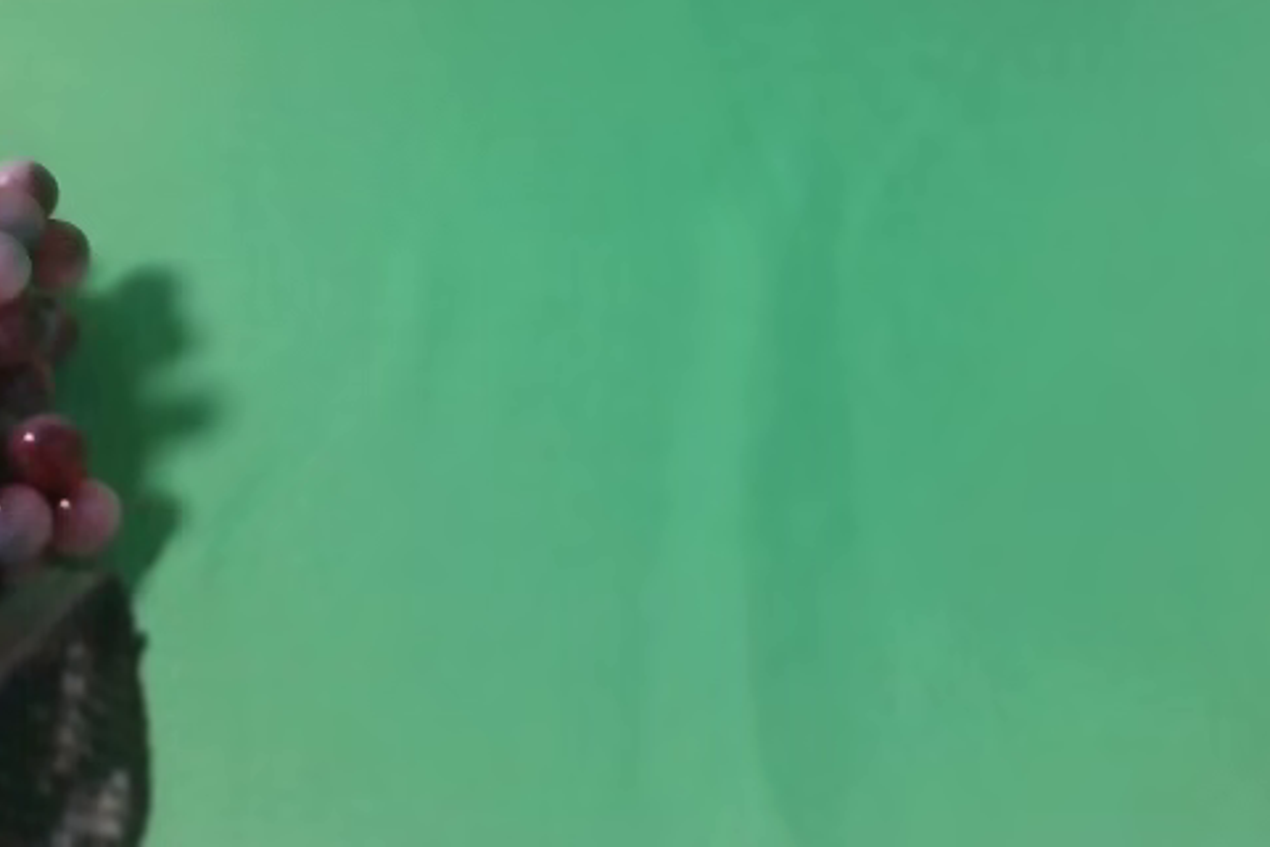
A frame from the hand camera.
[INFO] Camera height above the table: 0.343 m
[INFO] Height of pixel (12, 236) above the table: 0.052 m
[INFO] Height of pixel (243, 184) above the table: 0.000 m
